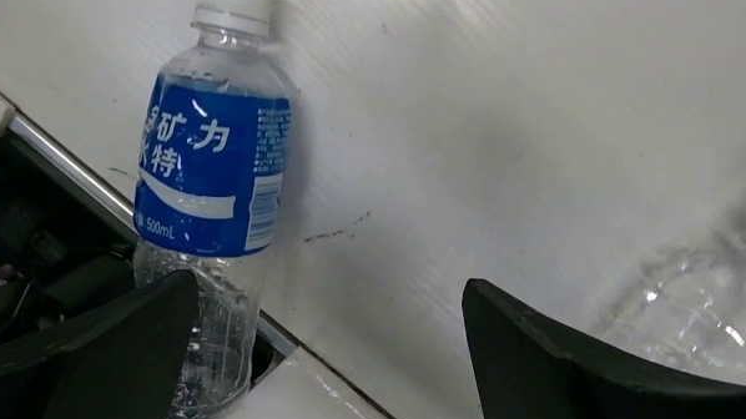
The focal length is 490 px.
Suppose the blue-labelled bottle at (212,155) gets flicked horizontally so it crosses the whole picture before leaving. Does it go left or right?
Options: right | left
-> right
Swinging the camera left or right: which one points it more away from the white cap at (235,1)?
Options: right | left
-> right
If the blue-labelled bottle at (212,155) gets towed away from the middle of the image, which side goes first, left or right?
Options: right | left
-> left
